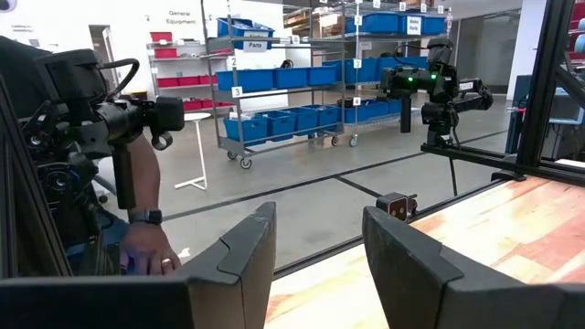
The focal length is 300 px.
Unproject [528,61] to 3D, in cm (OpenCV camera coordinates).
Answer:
(304.5, -135.5, 380.0)

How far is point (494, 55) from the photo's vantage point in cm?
398.3

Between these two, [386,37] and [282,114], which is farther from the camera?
[386,37]

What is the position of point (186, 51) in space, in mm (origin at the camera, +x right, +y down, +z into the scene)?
(-1377, -1456, 3744)

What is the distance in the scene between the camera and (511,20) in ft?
12.51

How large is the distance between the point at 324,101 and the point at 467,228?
3246mm

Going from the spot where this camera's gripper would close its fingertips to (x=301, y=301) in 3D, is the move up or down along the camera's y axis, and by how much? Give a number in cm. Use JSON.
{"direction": "down", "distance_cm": 14.1}

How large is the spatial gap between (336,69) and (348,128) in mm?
764

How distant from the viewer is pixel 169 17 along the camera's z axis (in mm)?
3591

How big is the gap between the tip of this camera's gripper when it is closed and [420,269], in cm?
4.6

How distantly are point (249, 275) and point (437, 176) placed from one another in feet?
9.20

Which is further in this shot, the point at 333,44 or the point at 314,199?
the point at 333,44

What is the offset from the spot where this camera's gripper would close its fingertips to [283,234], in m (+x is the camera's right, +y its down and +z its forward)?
(-0.075, 0.406, 1.729)

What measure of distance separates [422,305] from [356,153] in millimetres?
3294

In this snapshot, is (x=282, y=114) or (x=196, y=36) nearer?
(x=282, y=114)

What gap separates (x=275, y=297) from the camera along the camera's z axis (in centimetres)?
35.6

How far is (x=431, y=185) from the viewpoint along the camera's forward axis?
2.41 m

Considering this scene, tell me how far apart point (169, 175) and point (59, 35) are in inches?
54.47

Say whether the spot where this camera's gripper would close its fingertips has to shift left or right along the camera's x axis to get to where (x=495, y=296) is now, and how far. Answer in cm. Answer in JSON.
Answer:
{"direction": "right", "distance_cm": 2.1}

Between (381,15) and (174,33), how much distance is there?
8.245 feet

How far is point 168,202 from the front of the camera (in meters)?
2.30

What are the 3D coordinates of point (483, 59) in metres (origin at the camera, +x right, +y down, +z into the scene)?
(2.619, -1.473, 4.064)

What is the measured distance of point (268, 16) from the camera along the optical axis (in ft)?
11.58

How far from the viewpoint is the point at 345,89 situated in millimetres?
3458

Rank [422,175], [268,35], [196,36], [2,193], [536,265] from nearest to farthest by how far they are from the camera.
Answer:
[2,193] → [536,265] → [422,175] → [268,35] → [196,36]

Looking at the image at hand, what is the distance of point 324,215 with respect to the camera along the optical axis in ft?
6.70

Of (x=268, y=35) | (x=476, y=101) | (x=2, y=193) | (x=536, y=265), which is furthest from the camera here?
(x=268, y=35)
